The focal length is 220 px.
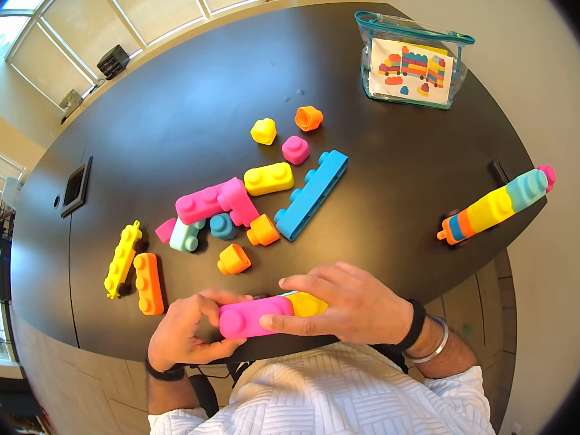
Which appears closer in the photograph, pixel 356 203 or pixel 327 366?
pixel 327 366

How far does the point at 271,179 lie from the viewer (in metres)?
0.395

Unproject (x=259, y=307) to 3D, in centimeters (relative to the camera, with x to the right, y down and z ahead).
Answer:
(-3.3, 10.0, 23.3)

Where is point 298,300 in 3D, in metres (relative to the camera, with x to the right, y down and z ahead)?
(0.011, 0.103, 0.265)

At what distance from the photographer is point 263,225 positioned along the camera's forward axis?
369 millimetres

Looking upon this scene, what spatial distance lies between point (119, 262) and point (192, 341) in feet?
1.089

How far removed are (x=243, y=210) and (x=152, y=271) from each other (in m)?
0.248

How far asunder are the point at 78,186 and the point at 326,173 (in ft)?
2.753

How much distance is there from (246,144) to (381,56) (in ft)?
1.263

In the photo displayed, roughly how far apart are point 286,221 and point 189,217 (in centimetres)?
17.2

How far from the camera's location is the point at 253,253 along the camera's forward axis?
15.70 inches

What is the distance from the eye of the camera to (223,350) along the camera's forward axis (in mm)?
228

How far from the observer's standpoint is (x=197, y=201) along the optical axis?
0.372 metres

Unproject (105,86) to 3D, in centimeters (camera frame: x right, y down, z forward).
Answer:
(-197.3, -141.6, 146.4)

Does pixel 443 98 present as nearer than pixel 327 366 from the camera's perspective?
No

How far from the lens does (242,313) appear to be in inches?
9.21

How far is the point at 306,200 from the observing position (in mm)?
367

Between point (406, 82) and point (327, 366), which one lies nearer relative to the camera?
point (327, 366)

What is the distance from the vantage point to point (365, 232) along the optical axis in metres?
0.381

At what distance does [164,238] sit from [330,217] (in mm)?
323

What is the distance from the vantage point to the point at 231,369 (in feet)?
1.585
